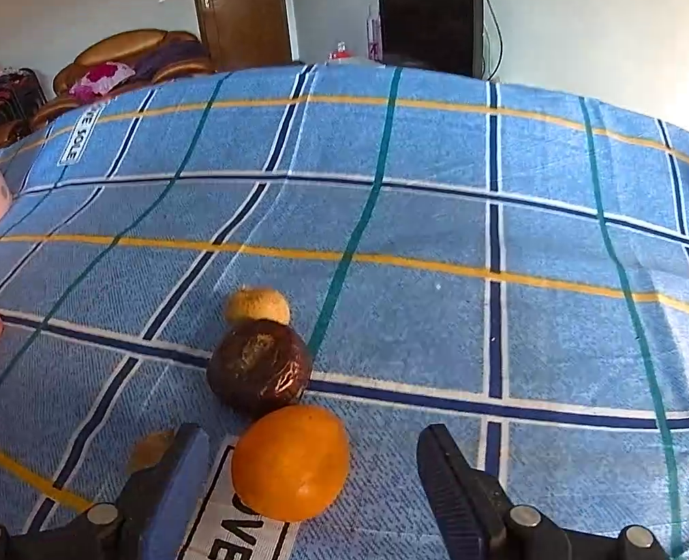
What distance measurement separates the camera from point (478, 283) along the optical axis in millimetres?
202

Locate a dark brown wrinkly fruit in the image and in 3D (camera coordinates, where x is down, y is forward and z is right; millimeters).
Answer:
[258,365], at (30, 143, -30)

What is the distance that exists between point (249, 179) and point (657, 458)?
0.291 m

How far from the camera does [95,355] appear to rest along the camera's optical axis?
173mm

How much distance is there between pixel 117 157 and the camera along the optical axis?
0.331 meters

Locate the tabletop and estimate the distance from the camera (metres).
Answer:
[544, 289], 0.197 metres

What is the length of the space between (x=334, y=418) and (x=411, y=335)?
6.7 cm

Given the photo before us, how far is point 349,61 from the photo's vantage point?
80.64 inches

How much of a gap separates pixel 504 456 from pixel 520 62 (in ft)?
5.080

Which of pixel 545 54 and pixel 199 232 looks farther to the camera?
pixel 545 54

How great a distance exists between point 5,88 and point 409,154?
4.058m

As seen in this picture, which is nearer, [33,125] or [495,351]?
[495,351]

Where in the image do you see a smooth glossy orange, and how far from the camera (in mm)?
(291, 460), 107 mm

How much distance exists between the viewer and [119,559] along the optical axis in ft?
0.179

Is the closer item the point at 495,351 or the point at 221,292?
the point at 495,351

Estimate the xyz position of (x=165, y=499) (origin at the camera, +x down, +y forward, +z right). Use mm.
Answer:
(45, 72, -36)

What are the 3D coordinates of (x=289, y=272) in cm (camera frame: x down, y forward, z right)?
(-0.4, 21.4, -2.8)

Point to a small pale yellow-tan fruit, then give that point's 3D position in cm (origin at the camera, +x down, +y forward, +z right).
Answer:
[256, 306], at (1.0, 16.6, -3.5)

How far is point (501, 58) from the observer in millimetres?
1351

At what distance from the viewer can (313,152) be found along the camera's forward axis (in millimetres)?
293

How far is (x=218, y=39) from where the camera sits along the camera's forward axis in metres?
3.553
